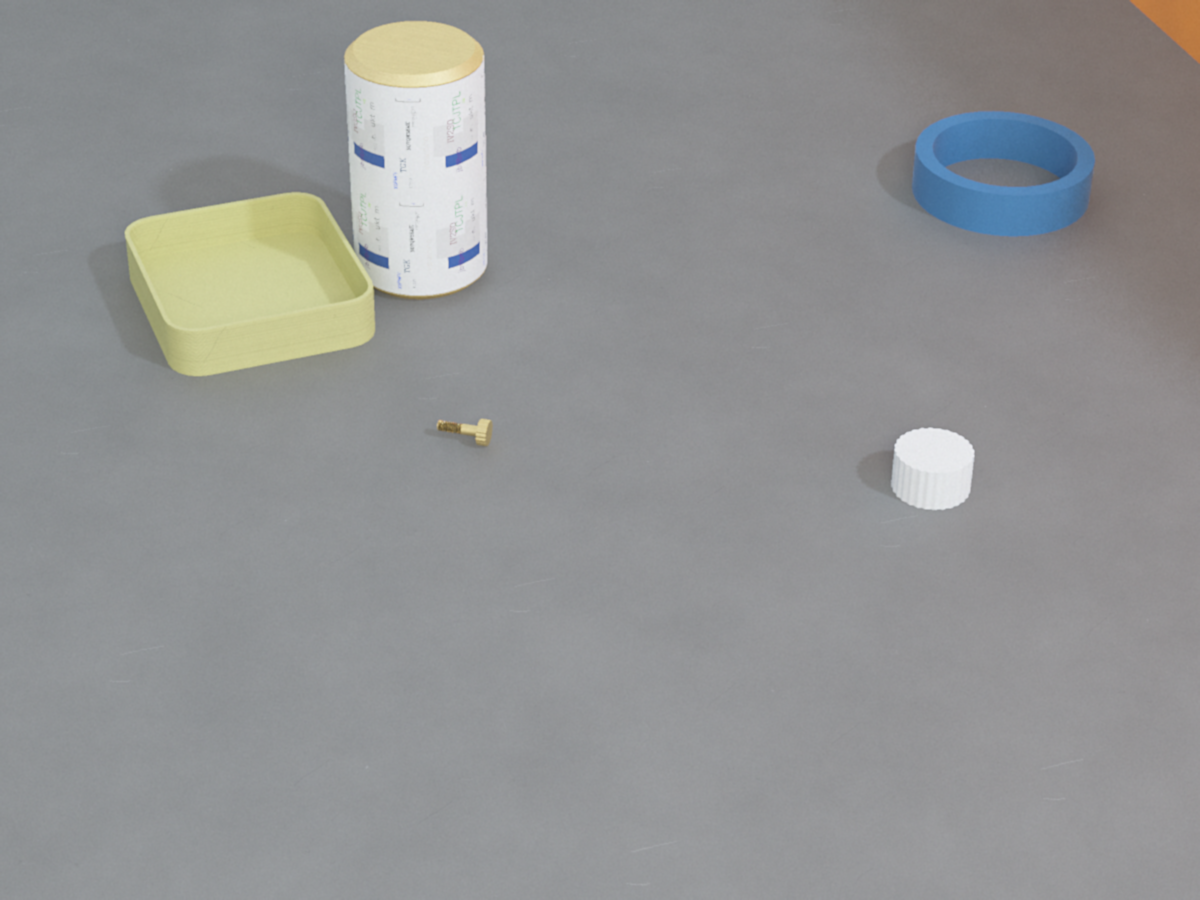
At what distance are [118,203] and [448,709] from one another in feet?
1.458

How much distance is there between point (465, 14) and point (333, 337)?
37.9 centimetres

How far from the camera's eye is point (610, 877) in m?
0.904

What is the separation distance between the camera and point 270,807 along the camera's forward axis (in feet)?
3.059

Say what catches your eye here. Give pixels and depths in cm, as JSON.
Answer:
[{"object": "bolt", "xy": [470, 430], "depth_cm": 112.5}, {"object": "cap", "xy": [932, 468], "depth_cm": 108.4}]

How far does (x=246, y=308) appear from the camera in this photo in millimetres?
1217

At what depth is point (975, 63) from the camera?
1.455 m

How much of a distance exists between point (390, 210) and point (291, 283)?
7.1 centimetres

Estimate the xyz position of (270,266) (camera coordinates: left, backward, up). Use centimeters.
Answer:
(16.5, -125.0, 9.2)

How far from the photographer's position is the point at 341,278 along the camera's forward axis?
1241 millimetres

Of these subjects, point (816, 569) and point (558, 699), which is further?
point (816, 569)

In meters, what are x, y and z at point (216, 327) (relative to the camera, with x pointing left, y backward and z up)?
(0.178, -1.161, 0.057)

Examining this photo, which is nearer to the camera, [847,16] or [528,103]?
[528,103]

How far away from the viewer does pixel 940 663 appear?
39.60 inches

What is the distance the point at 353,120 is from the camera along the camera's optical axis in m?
1.190

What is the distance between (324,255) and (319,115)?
160 mm

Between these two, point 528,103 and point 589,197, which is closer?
point 589,197

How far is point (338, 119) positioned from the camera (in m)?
1.388
